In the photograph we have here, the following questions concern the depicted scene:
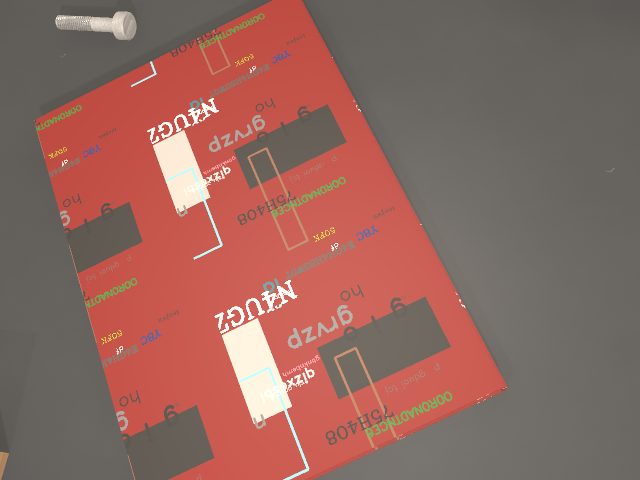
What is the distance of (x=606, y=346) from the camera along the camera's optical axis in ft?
0.951

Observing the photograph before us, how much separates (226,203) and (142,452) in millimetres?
117

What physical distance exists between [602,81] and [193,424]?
0.787 ft

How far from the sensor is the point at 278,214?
1.090 ft

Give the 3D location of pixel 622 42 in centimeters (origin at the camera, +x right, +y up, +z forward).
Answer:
(14.2, 9.2, 33.6)

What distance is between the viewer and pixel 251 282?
1.060 ft

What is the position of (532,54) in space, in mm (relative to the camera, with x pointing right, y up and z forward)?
(102, 89, 344)

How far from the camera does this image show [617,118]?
0.323 metres

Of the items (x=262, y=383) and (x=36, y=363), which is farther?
(x=36, y=363)

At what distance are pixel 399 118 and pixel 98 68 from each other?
17.5 cm

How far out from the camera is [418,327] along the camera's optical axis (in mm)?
299

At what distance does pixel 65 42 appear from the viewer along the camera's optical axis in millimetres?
414

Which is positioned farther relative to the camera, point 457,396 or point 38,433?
point 38,433

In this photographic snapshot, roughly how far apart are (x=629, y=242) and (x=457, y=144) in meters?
0.087

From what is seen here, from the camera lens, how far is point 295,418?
297mm

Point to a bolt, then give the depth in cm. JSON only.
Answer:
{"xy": [101, 24], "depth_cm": 39.8}

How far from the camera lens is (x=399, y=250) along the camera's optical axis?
313mm

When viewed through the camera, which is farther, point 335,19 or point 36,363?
point 335,19
